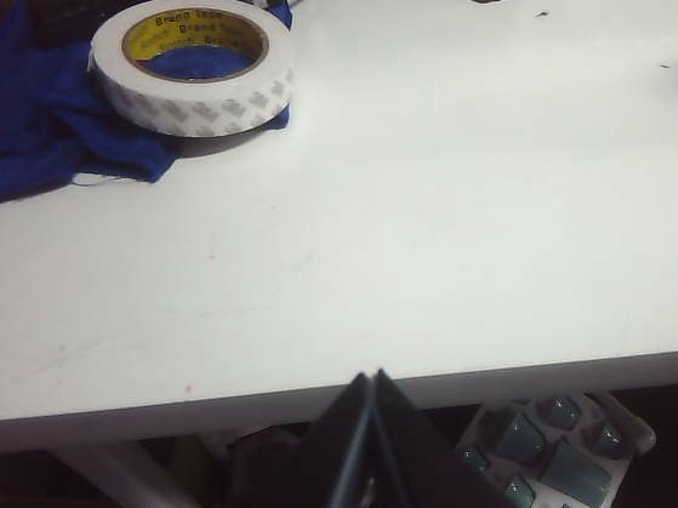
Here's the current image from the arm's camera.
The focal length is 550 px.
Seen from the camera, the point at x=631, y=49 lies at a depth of 0.360 m.
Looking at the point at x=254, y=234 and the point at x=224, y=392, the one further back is the point at x=254, y=234.
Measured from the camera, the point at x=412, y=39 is 0.392 m away.
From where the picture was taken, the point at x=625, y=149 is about 0.306 m away.
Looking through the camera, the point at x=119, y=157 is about 0.327 m away.
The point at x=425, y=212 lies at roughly 0.293 m from the camera.
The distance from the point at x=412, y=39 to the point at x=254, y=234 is 0.199 m.
